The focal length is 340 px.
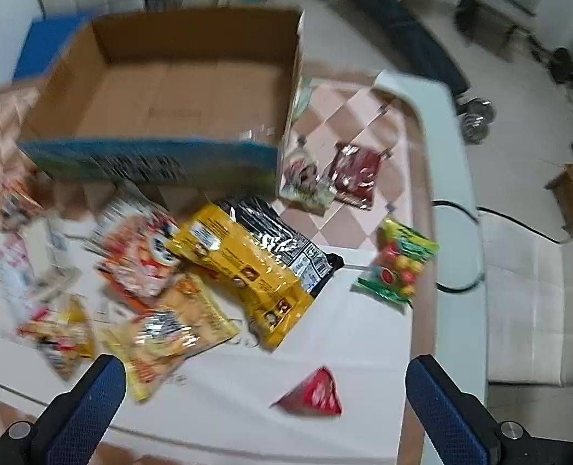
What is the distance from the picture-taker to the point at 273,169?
0.380 m

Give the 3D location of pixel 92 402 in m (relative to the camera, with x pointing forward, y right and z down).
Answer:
(0.087, -0.064, 0.056)

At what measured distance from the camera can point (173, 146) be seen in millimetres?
347

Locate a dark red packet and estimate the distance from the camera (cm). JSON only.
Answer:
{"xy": [355, 173], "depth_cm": 47.5}

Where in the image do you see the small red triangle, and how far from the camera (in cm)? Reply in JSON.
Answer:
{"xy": [311, 395], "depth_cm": 36.7}

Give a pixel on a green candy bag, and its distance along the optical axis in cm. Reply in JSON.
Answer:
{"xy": [396, 266], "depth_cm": 43.2}

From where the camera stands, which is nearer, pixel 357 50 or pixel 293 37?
pixel 293 37

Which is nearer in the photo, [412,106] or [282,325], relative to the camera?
[282,325]

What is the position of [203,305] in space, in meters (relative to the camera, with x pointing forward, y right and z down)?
(0.389, -0.100, 0.087)

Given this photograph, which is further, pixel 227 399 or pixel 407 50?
pixel 407 50

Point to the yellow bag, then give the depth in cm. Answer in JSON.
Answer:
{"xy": [245, 266], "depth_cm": 38.5}

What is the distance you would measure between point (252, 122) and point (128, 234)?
0.792 feet

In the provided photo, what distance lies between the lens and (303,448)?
0.350m

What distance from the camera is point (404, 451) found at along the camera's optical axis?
35.7cm

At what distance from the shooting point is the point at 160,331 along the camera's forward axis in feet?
1.214

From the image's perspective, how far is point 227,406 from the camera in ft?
1.179

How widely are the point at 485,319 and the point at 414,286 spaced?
14.5cm

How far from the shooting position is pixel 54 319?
360mm

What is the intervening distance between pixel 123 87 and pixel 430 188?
0.530 meters

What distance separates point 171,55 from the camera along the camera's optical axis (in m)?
0.496

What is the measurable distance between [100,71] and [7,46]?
678 millimetres
